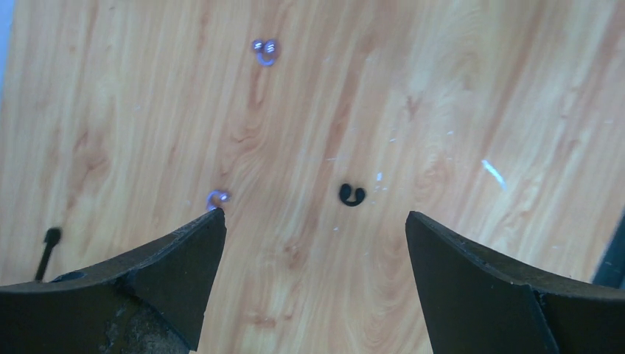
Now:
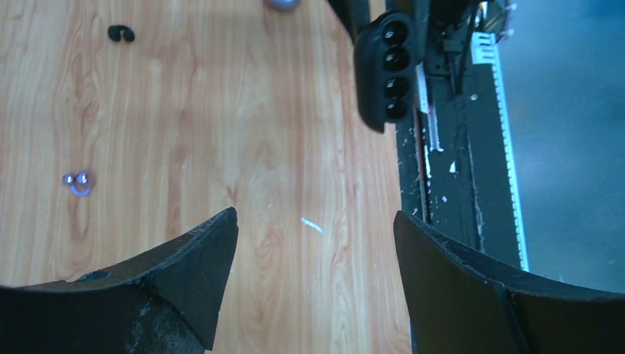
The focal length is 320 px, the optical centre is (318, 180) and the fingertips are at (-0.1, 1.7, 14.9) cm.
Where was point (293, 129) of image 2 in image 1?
[517, 44]
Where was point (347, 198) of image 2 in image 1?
[555, 154]
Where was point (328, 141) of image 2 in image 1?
[561, 72]
